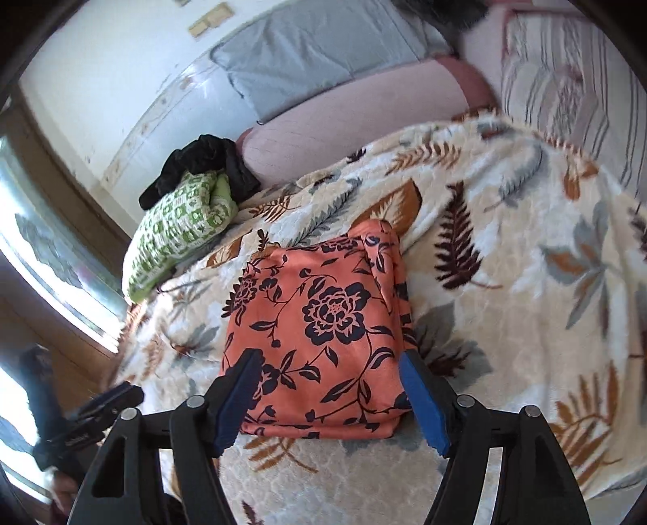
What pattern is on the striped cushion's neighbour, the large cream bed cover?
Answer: Leaves and fern fronds
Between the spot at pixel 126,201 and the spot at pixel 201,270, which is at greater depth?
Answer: the spot at pixel 126,201
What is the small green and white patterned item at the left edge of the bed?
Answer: It looks like a small pillow or cushion.
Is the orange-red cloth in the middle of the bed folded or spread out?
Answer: Folded
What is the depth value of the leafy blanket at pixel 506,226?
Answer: roughly 26 centimetres
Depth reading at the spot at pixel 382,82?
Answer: roughly 47 centimetres
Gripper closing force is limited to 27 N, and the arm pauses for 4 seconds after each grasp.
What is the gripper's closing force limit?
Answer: The gripper's closing force is limited to 27 N.
